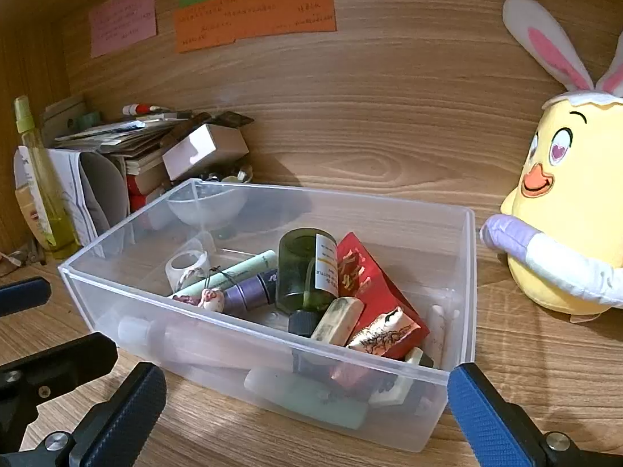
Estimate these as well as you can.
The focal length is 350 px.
Q1. Suppose the dark green bottle near (309, 284) is to be moved into the yellow bunny-eared chick plush near (577, 225)'s column of the photo. Is the needed shift toward the right?
A1. yes

Q2. If the arms must not cross, with one working from the image's left and the other from its right, which object goes to the right arm, the dark green bottle near (309, 284) or the yellow bunny-eared chick plush near (577, 225)?
A2. the yellow bunny-eared chick plush

